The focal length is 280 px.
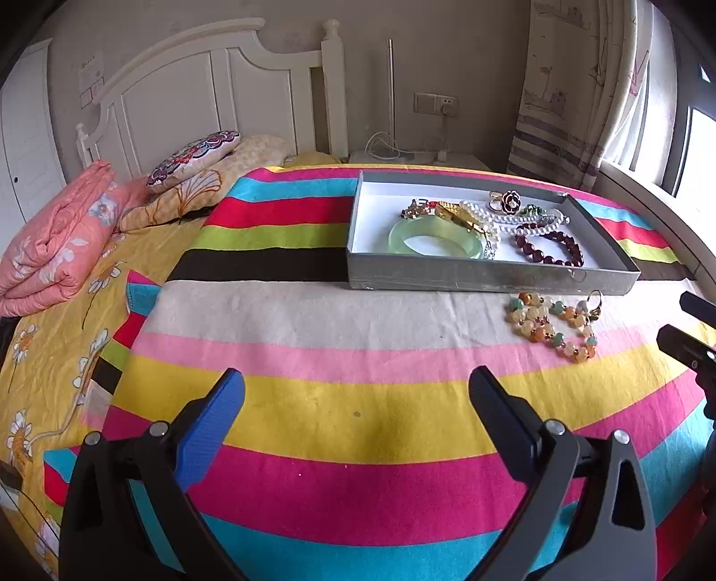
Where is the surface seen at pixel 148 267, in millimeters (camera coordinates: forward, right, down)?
(521, -500, -66)

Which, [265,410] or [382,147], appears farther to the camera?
[382,147]

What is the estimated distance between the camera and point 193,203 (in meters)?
0.66

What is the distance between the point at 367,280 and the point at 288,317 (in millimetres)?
60

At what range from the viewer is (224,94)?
78.1 cm

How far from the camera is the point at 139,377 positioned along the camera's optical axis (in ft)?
0.48

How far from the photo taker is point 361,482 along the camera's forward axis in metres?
0.11

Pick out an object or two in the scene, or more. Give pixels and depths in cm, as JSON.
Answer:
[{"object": "tray", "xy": [470, 274], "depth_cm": 18.2}, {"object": "striped bedspread", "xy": [313, 415], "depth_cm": 13.5}]

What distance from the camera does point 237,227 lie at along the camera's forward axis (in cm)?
28.1

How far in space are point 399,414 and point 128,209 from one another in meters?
1.08

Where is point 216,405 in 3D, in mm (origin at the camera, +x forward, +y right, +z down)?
(84, -50, 40)

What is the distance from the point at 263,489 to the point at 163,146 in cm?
140.2

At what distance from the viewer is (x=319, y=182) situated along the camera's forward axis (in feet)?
1.18

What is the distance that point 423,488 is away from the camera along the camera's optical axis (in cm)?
10.4

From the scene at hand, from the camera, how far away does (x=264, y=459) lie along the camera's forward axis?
0.12 meters

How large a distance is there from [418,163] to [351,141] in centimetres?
31.1

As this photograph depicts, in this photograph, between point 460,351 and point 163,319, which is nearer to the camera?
point 460,351

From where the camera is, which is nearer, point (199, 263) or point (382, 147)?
point (199, 263)
